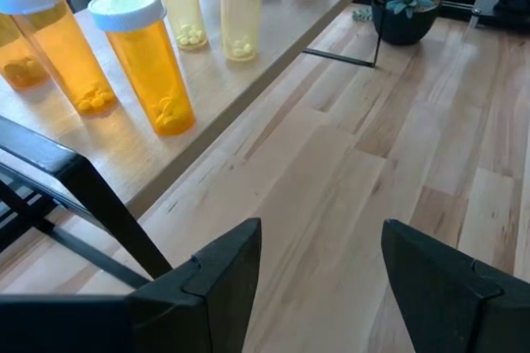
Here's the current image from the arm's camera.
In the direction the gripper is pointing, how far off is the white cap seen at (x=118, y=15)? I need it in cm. 4.9 centimeters
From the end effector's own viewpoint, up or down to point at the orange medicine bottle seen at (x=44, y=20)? up
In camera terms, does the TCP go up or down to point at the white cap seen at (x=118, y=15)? up
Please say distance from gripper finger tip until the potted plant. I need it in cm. 44.9 centimeters
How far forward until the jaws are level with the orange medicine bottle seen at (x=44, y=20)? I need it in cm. 6.9 centimeters
